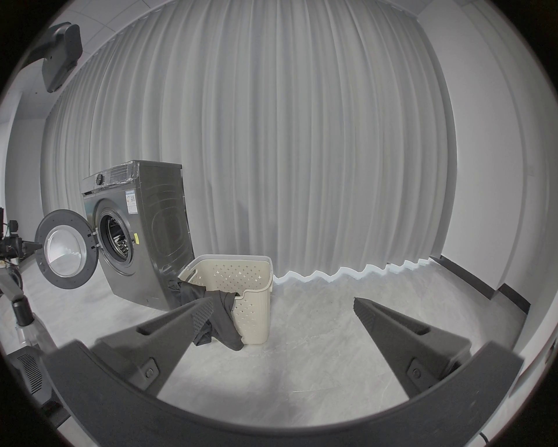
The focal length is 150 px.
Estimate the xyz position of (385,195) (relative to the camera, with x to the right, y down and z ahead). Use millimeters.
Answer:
(753, -199, 927)

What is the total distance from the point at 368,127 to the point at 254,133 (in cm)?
73.6

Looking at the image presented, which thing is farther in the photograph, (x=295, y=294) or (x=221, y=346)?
(x=295, y=294)

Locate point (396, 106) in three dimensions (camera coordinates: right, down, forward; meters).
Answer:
(0.824, -0.815, 0.716)

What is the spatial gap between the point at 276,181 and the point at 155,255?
0.789 metres

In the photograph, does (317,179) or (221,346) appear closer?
(221,346)

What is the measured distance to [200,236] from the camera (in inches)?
40.37

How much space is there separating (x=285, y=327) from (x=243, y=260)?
414mm

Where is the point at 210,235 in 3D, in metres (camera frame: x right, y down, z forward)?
(-0.509, 0.094, 1.061)

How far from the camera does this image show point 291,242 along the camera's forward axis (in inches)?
39.82

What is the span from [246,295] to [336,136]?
0.976 meters

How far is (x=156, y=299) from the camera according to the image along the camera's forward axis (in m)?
0.666

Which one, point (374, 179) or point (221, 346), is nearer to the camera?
point (221, 346)

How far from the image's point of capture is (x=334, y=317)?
72.6 centimetres

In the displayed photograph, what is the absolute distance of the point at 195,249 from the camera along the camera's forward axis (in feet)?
3.349

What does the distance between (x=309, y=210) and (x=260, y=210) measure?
31.1 cm

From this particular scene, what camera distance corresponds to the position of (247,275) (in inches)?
29.16

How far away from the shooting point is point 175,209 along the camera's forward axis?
811 mm

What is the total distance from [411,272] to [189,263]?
1.819m

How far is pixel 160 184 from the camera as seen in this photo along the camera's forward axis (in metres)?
0.666

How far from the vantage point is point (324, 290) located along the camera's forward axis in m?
0.958
